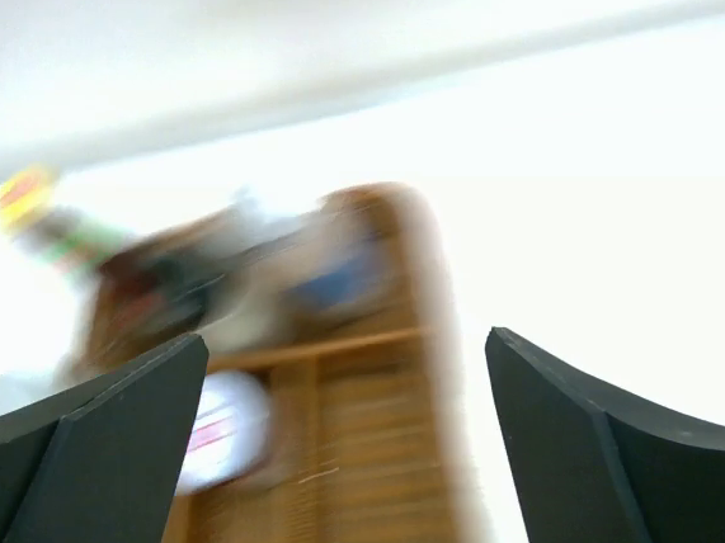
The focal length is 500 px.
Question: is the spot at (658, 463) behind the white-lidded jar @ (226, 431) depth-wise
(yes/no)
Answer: no

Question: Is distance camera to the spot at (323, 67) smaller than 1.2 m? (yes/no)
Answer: yes

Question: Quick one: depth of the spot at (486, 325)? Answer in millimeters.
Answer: approximately 375 mm

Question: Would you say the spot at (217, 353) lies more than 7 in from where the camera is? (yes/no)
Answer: yes

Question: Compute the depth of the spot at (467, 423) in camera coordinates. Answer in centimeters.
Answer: approximately 34.7 cm

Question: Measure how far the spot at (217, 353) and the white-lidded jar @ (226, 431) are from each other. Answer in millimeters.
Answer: approximately 83 mm

